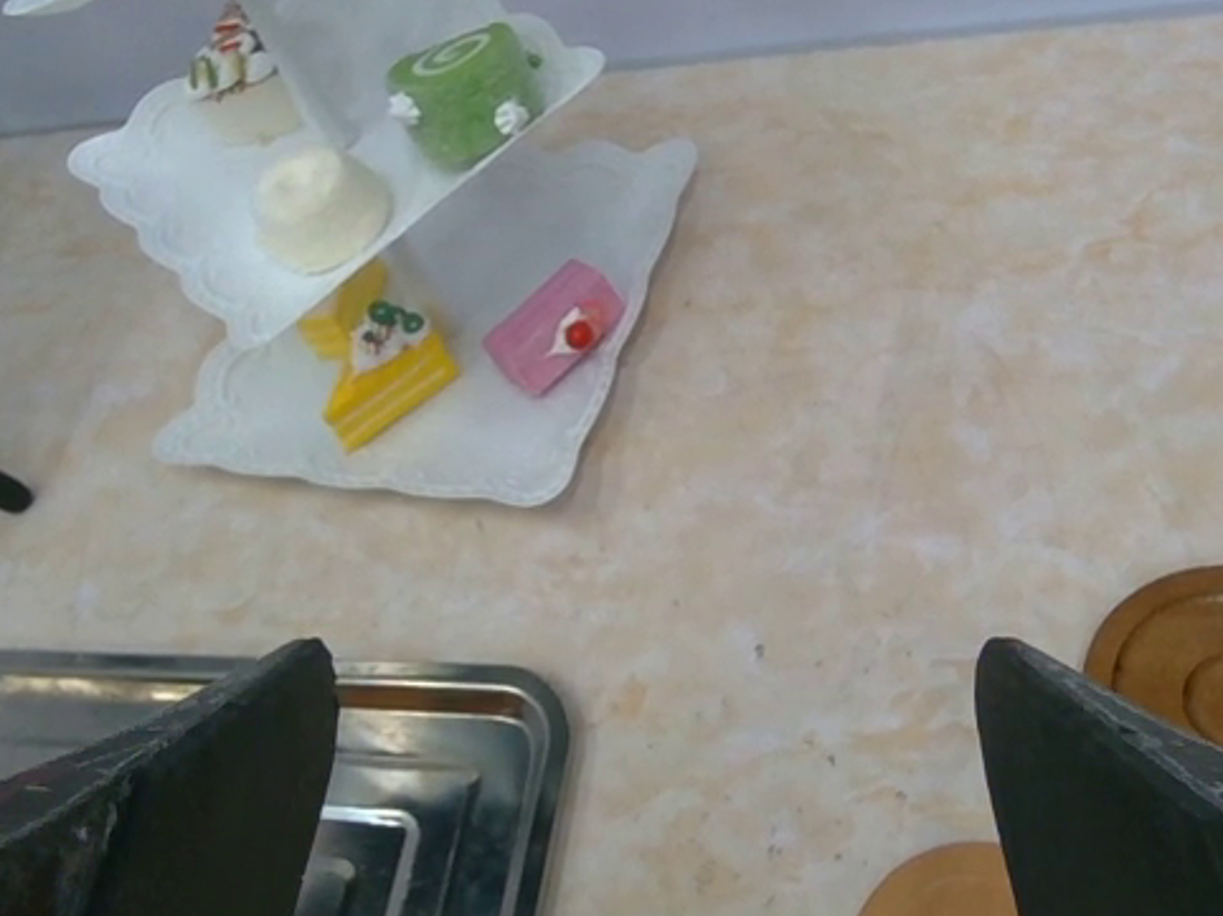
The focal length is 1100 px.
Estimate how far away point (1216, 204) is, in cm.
52.6
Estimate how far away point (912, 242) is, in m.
0.560
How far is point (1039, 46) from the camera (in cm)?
61.9
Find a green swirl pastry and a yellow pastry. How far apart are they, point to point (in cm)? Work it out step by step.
Green swirl pastry: at (463, 85), depth: about 43.5 cm
Yellow pastry: at (402, 369), depth: about 55.6 cm
Difference across the image: about 11.2 cm
Depth difference = 55.6 - 43.5 = 12.1 cm
Total distance = sqrt(difference across the image^2 + depth difference^2) = sqrt(11.2^2 + 12.1^2) = 16.5 cm
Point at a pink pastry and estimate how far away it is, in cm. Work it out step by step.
Location: (567, 313)
Edge pixels: (504, 374), (605, 282)
Apparent span = sqrt((605 - 504)^2 + (374 - 282)^2) = 137 px
True span: about 6.8 cm
Depth = focal length * true span / apparent span = 1100 * 6.8 / 137 = 54.6 cm
